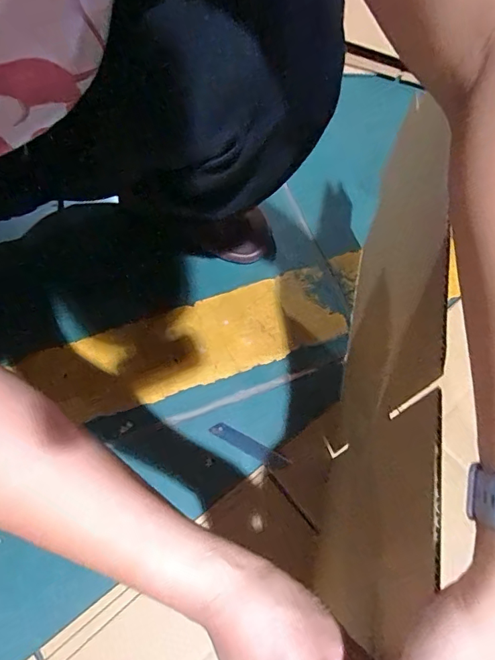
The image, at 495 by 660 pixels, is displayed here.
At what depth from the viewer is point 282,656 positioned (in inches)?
8.57

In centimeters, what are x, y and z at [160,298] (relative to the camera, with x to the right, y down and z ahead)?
(-12.1, -4.3, 61.9)

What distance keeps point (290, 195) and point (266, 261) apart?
0.123 m

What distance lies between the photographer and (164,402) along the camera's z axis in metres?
0.552

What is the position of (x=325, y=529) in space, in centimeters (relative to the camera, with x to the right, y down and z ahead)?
(8.4, 21.5, 47.9)

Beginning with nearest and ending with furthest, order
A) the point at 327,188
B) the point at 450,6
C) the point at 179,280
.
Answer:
the point at 450,6, the point at 179,280, the point at 327,188

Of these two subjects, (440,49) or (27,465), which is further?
(27,465)

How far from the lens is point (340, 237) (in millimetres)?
651

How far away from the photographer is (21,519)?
0.234 meters

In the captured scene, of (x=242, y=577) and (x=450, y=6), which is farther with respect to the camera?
(x=242, y=577)

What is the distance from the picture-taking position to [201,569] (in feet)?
0.761

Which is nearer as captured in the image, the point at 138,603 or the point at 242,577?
the point at 242,577

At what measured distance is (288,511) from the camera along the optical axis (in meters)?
0.495

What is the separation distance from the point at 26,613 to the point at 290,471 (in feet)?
1.036

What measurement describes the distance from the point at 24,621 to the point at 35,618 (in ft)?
0.037

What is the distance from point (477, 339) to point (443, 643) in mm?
122

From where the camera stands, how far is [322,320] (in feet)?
1.948

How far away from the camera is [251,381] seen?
56.6 cm

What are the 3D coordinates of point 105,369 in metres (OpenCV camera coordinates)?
(-0.185, 0.052, 0.579)

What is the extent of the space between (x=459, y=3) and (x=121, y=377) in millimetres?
495

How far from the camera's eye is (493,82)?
18.0cm

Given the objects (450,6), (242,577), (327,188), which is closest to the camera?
(450,6)
